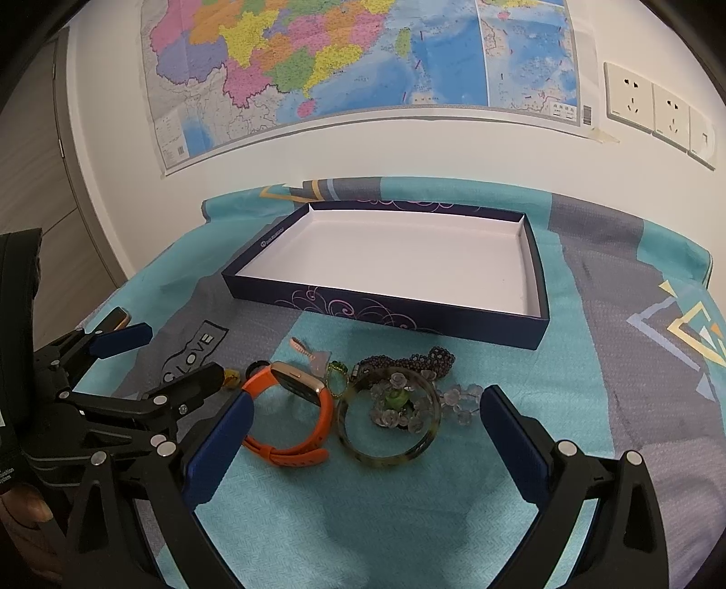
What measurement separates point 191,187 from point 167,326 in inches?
19.60

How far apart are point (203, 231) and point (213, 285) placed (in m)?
0.263

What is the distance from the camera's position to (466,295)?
0.231 meters

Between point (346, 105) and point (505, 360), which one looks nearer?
point (505, 360)

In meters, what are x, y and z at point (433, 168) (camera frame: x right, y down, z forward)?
(0.101, -0.213, 0.360)

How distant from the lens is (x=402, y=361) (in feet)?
0.615

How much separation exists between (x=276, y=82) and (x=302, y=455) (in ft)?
1.706

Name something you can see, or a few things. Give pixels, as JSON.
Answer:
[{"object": "empty box", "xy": [540, 317]}, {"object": "mottled bangle", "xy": [389, 420]}]

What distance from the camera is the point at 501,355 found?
7.08 inches

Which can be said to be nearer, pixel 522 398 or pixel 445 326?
pixel 522 398

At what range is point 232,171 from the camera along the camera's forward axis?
48.7 centimetres

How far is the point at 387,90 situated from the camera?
0.989ft

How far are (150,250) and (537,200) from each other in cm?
122.1

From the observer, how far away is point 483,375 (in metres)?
0.171

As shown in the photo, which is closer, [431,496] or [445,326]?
[431,496]

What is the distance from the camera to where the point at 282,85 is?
0.333 meters

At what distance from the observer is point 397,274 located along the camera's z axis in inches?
10.48

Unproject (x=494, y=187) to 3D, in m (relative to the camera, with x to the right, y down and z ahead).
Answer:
(0.183, -0.178, 0.332)
